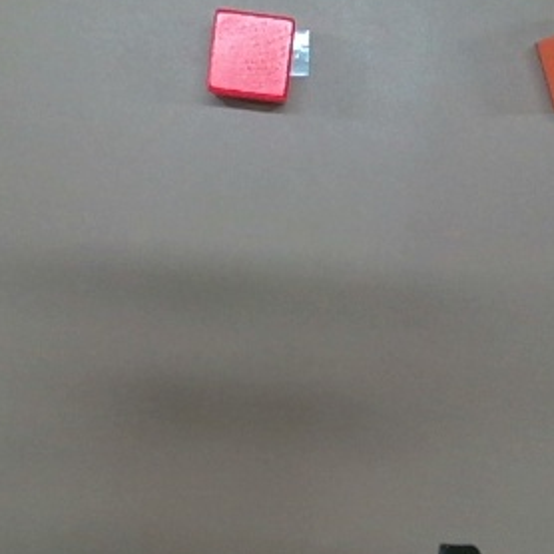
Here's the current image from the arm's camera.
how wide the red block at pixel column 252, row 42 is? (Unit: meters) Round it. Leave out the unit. 0.05
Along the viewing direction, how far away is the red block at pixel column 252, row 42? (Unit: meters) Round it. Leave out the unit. 0.47
